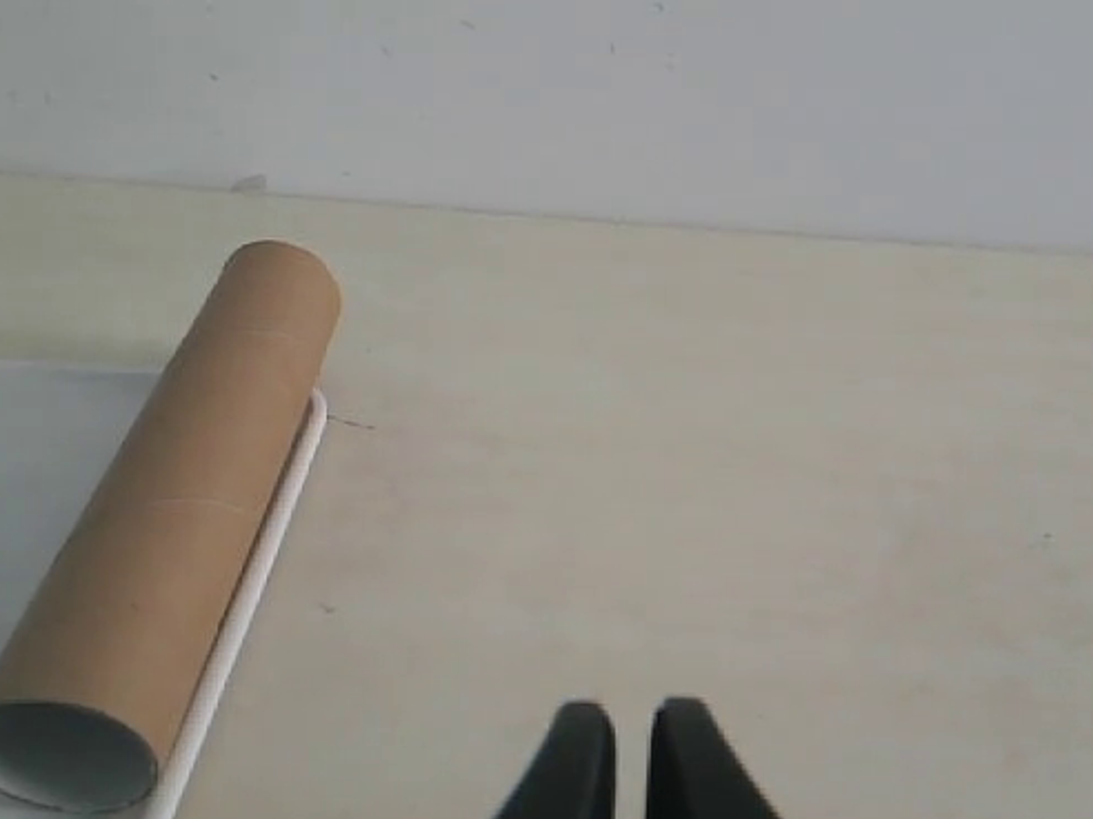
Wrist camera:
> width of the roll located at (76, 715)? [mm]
50 millimeters.
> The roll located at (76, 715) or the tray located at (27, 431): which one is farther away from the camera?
The tray.
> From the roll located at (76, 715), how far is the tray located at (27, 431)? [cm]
17.9 centimeters.
